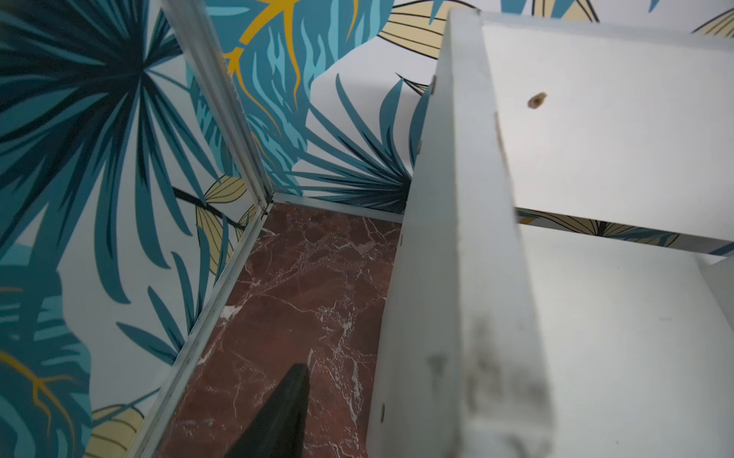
the camera and pixel (506, 61) less than 2.7 in apart? (Y/N) Answer: N.
For pixel (250, 328) and pixel (596, 387), which is farther from the camera? Reply in plain English. Answer: I think pixel (250, 328).
depth from camera for pixel (337, 167)
Reply in plain English. Answer: 18.5 in.
Less than 9.5 in from the camera: is that where pixel (275, 184) is? (Y/N) Answer: N.
Tell me how far into the scene pixel (257, 197) sits, measured from the camera. Reply in plain English. Answer: I'd say 20.9 in.
how far between pixel (257, 197) and pixel (506, 61)
Reply in plain English. Answer: Straight line: 20.2 in.
how far away is pixel (334, 232) from the camera in this shot
Reply in plain English. Answer: 18.8 in from the camera.
